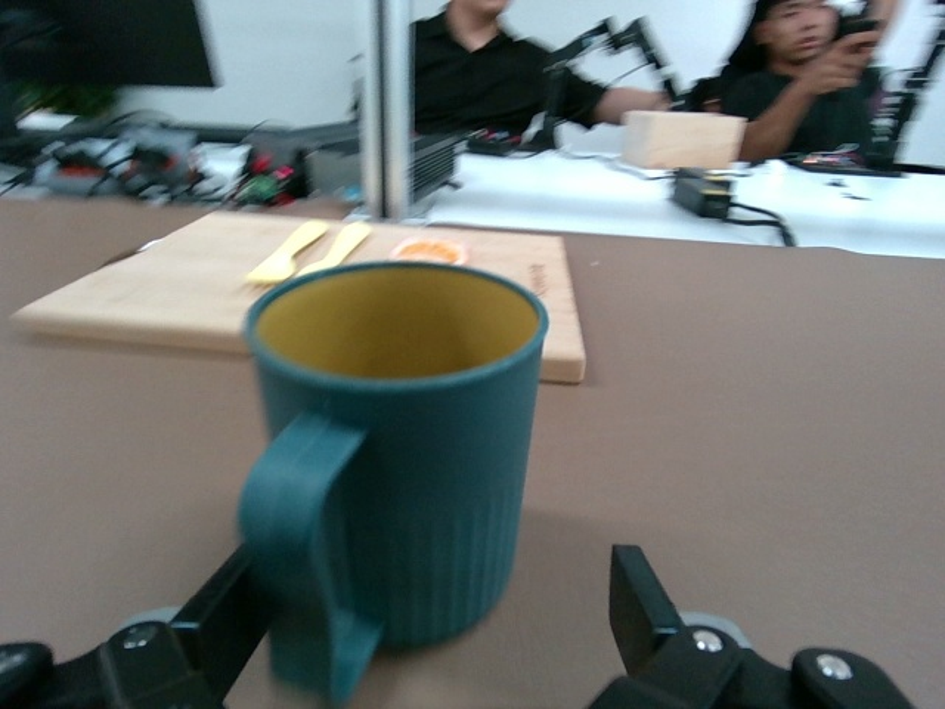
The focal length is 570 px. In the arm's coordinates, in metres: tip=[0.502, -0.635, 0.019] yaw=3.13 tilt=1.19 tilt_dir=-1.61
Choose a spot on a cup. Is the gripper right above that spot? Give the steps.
Cup: pixel (397, 458)
Going straight down, the gripper lands at: (441, 577)
Offset right in the image ≈ -0.010 m
Offset up in the image ≈ -0.012 m (measured parallel to the ground, though from here the point appears above the landing spot)
Image right, in the arm's axes = (cos(yaw), sin(yaw)) = (cos(3.13), sin(3.13)) = (-1.000, 0.012)
Image up, in the arm's axes = (-sin(yaw), cos(yaw)) = (-0.012, -1.000)
Move = offset right * image right + offset up * image up = -0.010 * (-1.000, 0.012) + (-0.012) * (-0.012, -1.000) = (0.010, 0.012) m
Goal = tip + move = (0.502, -0.635) + (0.010, 0.012) = (0.512, -0.623) m
Length of the move = sqrt(0.010^2 + 0.012^2) = 0.016 m
Lined up (within 0.02 m)? 0.016 < 0.02, so yes
